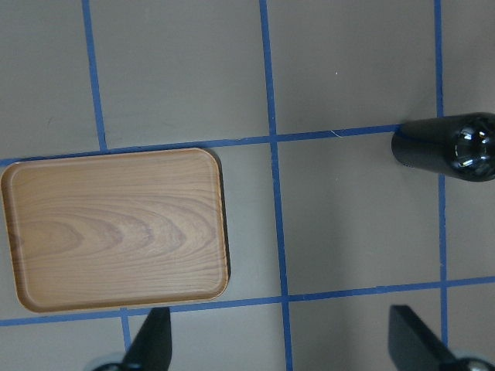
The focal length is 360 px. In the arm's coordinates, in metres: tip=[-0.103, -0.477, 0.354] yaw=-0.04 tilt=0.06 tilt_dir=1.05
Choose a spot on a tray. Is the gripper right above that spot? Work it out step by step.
Tray: pixel (109, 231)
Going straight down, the gripper lands at: (253, 210)
Error right in the image ≈ -0.211 m
Error up in the image ≈ -0.025 m
Image right, in the arm's axes = (cos(yaw), sin(yaw)) = (cos(-0.04), sin(-0.04)) = (0.999, -0.040)
Image up, in the arm's axes = (-sin(yaw), cos(yaw)) = (0.040, 0.999)
Move = error right × image right + error up × image up = -0.211 × (0.999, -0.040) + (-0.025) × (0.040, 0.999) = (-0.212, -0.017) m
Goal = tip + move = (-0.103, -0.477) + (-0.212, -0.017) = (-0.315, -0.494) m
Length of the move = √((-0.212)² + (-0.017)²) = 0.213 m
Lined up (within 0.02 m)? 0.213 ≥ 0.02, so no
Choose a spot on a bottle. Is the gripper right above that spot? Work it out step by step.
Bottle: pixel (452, 146)
Going straight down, the gripper lands at: (253, 210)
Error right in the image ≈ 0.203 m
Error up in the image ≈ 0.083 m
Image right, in the arm's axes = (cos(yaw), sin(yaw)) = (cos(-0.04), sin(-0.04)) = (0.999, -0.040)
Image up, in the arm's axes = (-sin(yaw), cos(yaw)) = (0.040, 0.999)
Move = error right × image right + error up × image up = 0.203 × (0.999, -0.040) + 0.083 × (0.040, 0.999) = (0.206, 0.075) m
Goal = tip + move = (-0.103, -0.477) + (0.206, 0.075) = (0.103, -0.402) m
Length of the move = √(0.206² + 0.075²) = 0.219 m
Lined up (within 0.02 m)? 0.219 ≥ 0.02, so no
